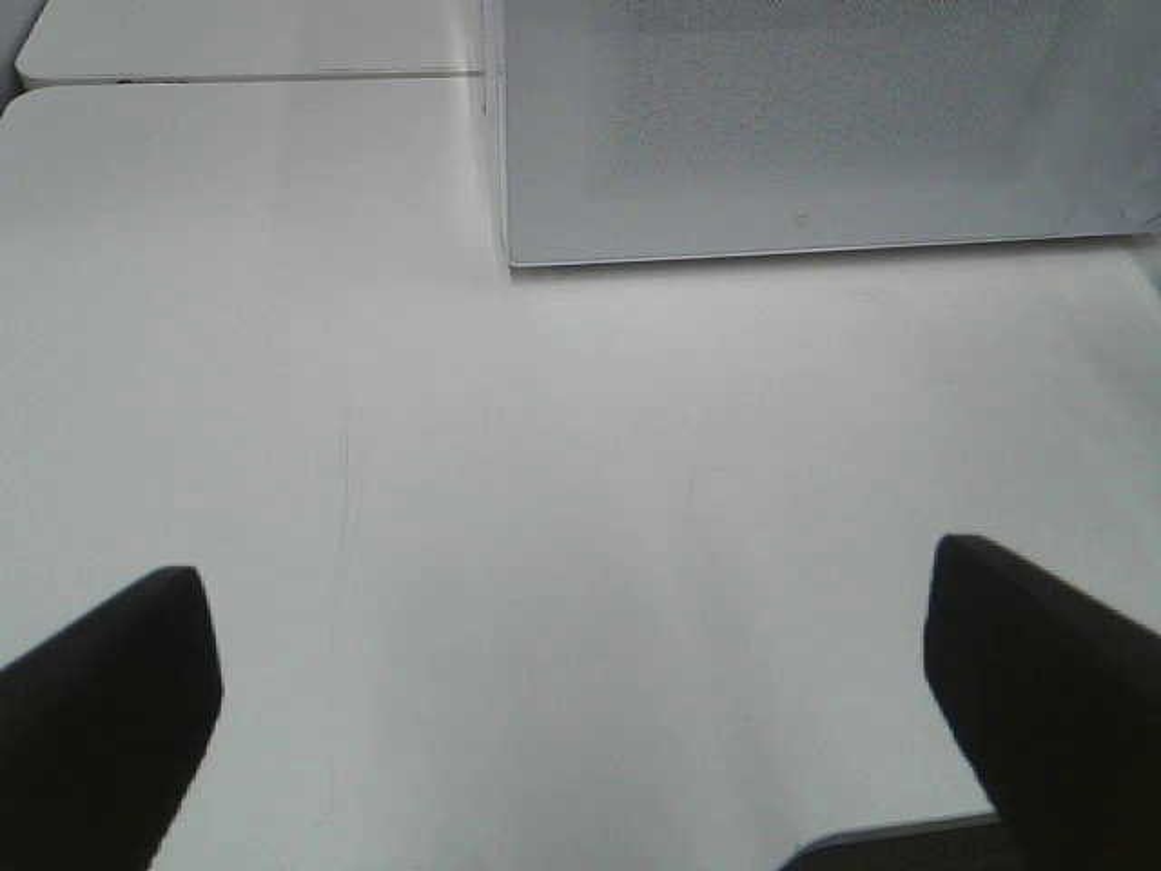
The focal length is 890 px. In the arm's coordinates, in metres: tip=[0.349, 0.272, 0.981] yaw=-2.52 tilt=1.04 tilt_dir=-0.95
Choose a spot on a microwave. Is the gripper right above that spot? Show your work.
Microwave: at (663, 127)
Going straight down, the gripper lands: below the image
Error right in the image ≈ 0.049 m
Error up in the image ≈ 0.354 m
Image right, in the arm's axes = (cos(yaw), sin(yaw)) = (cos(-2.52), sin(-2.52)) = (-0.813, -0.582)
Image up, in the arm's axes = (-sin(yaw), cos(yaw)) = (0.582, -0.813)
Move = error right × image right + error up × image up = 0.049 × (-0.813, -0.582) + 0.354 × (0.582, -0.813) = (0.166, -0.316) m
New position = tip + move = (0.349, 0.272) + (0.166, -0.316) = (0.515, -0.044) m
Length of the move = √(0.166² + (-0.316)²) = 0.357 m
Lined up (within 0.02 m)? 0.357 ≥ 0.02, so no
